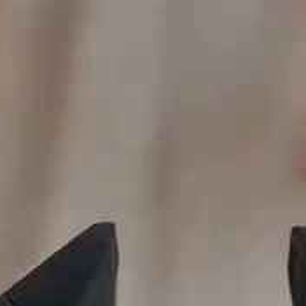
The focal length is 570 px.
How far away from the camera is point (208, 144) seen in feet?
0.77

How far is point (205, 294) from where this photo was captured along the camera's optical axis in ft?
0.67

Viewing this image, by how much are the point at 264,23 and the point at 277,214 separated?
0.10m

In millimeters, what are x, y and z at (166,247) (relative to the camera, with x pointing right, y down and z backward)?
(5, 35, -212)

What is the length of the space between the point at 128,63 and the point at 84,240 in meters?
0.17

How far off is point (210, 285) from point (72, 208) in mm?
61

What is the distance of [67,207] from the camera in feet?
0.73

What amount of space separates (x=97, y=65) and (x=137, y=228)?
8.2 cm

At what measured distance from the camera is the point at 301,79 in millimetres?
254

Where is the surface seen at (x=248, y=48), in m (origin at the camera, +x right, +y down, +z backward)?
(0.045, -0.049, -0.264)

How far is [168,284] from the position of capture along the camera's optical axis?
0.673 ft

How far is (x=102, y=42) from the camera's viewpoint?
0.27 metres

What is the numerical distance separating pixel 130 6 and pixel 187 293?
145 millimetres

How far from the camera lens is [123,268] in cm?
20.8

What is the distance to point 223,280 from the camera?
0.675 feet

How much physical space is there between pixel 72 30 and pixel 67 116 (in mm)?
50

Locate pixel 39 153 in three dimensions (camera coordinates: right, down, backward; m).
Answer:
(-0.047, 0.000, -0.234)

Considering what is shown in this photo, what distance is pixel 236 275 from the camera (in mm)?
207
